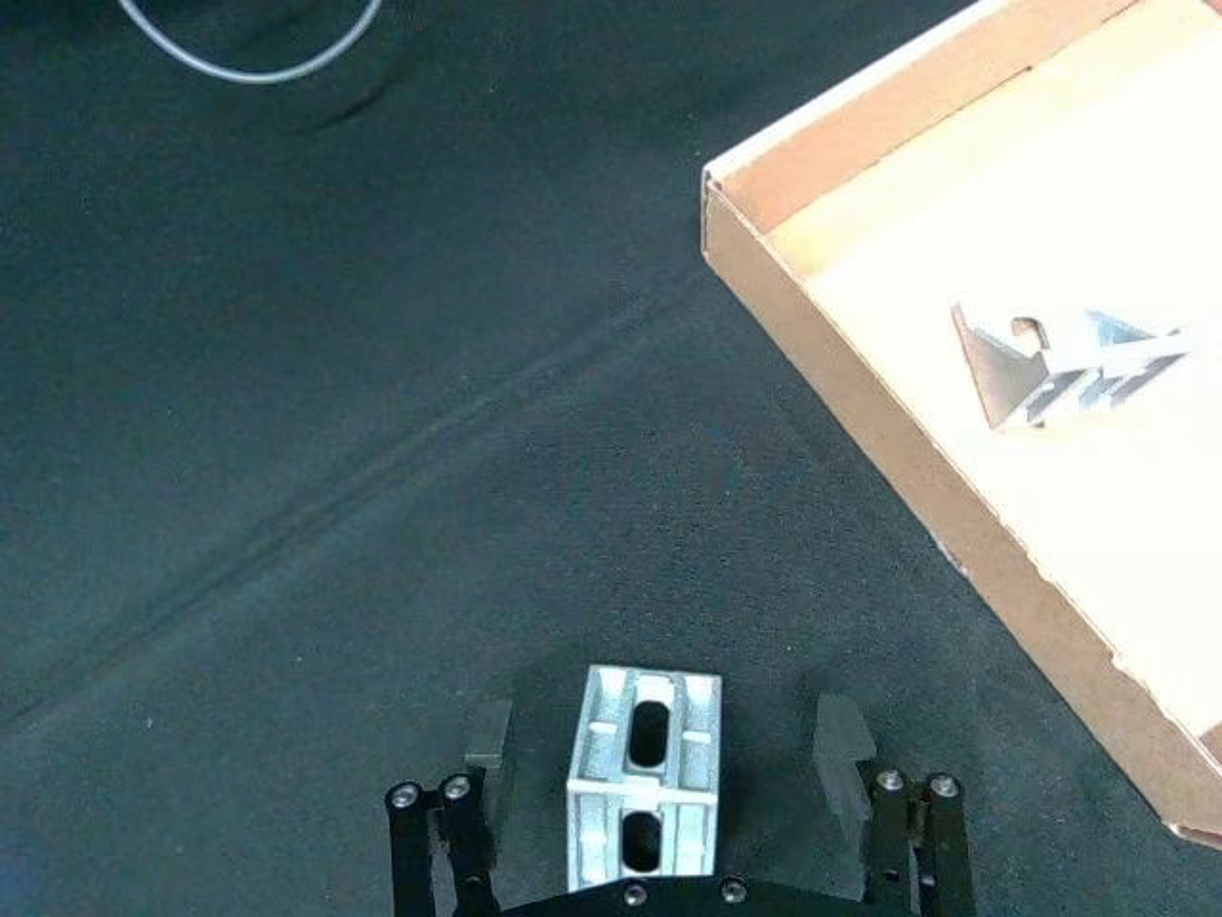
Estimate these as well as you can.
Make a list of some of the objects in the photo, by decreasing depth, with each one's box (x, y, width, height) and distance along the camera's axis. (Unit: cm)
cardboard box: [703, 0, 519, 846], 24.3 cm
silver metal bracket: [953, 306, 238, 124], 18.5 cm
silver metal bracket: [567, 665, 155, 225], 16.7 cm

